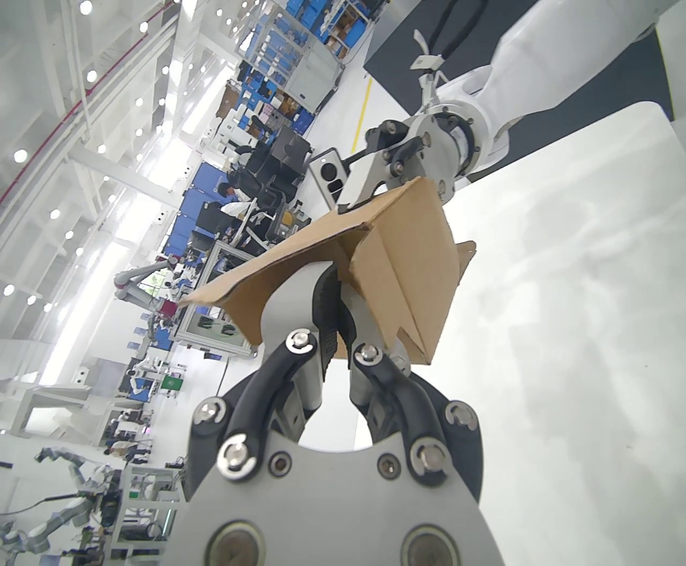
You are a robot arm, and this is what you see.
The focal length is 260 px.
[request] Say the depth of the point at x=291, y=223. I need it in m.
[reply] About 3.202 m
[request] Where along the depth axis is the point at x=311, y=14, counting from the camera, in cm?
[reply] About 493.9 cm
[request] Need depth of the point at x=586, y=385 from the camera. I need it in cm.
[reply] About 30.9 cm
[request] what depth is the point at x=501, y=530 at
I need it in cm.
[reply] About 31.7 cm
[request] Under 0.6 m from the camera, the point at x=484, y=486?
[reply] Yes
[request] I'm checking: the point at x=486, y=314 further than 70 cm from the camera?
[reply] No
